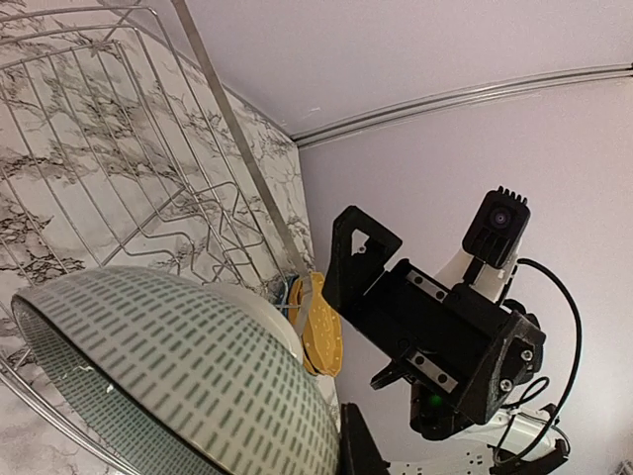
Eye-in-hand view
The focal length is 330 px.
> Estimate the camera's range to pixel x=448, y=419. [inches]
Relative to the camera, pixel x=448, y=419 sits at a depth of 10.7in.
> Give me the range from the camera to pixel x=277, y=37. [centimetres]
Pixel x=277, y=37 has a depth from the camera of 45.9cm.
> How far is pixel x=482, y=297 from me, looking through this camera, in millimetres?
Pixel x=482, y=297 is at a depth of 197mm.
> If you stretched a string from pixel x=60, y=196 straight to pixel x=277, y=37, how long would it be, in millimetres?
The straight-line distance between pixel x=60, y=196 and pixel x=277, y=37 is 400mm.
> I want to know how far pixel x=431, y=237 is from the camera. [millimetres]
Pixel x=431, y=237 is at a depth of 722mm.
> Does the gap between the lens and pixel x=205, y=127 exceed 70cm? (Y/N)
N
